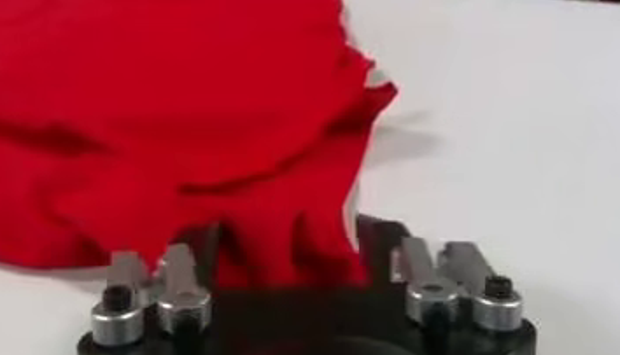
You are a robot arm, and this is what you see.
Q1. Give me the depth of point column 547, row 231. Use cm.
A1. The camera is 28.6 cm from point column 547, row 231.

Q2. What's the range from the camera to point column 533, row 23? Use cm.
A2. It's 47.6 cm away.

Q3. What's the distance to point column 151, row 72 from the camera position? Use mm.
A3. Point column 151, row 72 sits about 379 mm away.

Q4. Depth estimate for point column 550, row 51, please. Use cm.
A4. It's 43.7 cm away.

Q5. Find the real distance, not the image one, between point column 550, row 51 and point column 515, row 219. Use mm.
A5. I'd say 203 mm.

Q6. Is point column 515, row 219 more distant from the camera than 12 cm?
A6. Yes

